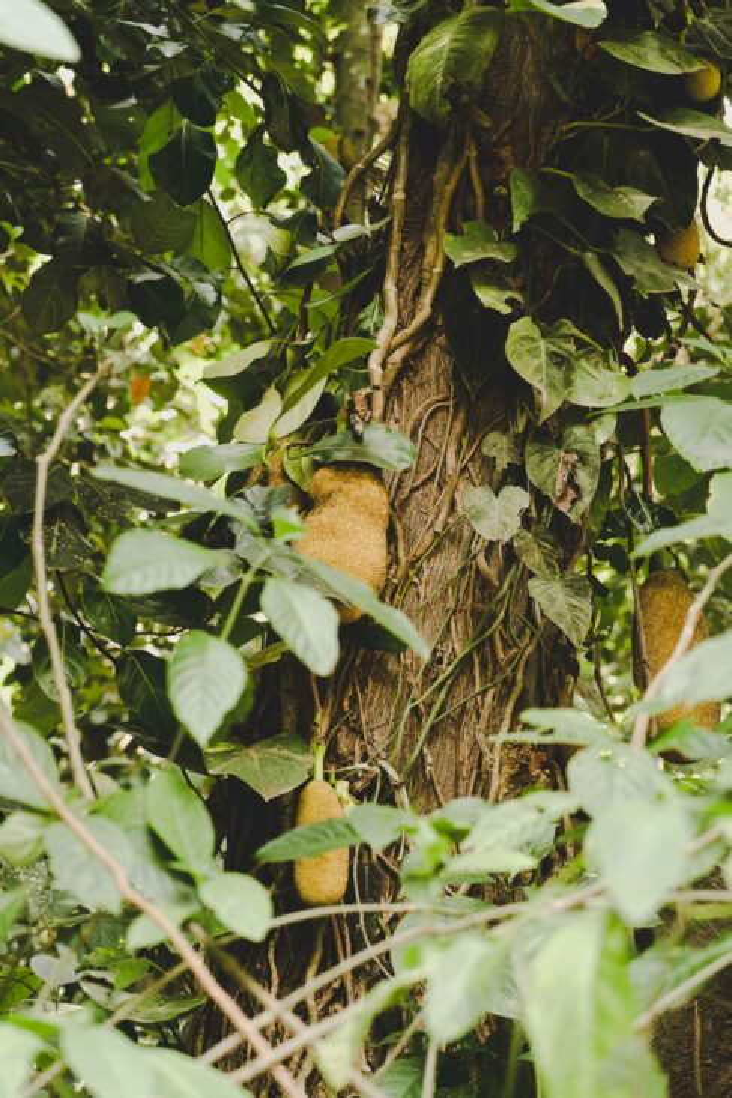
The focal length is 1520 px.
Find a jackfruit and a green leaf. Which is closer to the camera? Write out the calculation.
Jackfruit: at (663, 641), depth ≈ 291.1 cm
Green leaf: at (173, 491), depth ≈ 175.9 cm
Comparison: 175.9 < 291.1
Closer to the camera: green leaf
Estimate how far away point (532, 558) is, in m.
2.755
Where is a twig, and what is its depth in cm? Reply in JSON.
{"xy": [42, 584], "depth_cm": 190.2}
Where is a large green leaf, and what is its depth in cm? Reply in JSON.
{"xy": [641, 855], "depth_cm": 141.9}
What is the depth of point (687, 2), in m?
3.043
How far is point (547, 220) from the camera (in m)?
2.891
